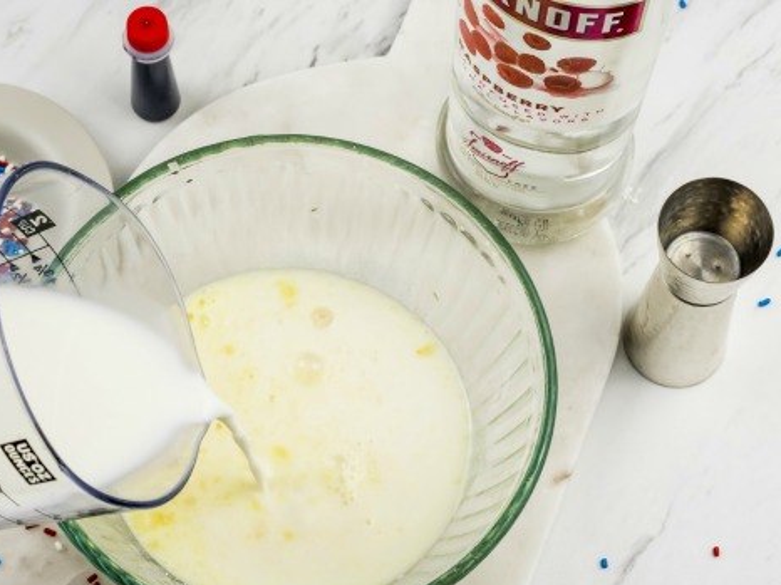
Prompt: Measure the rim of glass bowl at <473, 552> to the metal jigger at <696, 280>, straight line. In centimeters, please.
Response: Roughly 14.9cm.

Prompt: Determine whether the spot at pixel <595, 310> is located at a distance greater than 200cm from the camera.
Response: No.

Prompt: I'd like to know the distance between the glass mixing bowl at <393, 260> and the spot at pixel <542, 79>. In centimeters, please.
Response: Roughly 13.5cm.

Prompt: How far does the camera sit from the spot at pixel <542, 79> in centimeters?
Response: Roughly 89.2cm.

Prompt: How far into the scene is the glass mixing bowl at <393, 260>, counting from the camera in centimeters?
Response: Roughly 99.0cm.

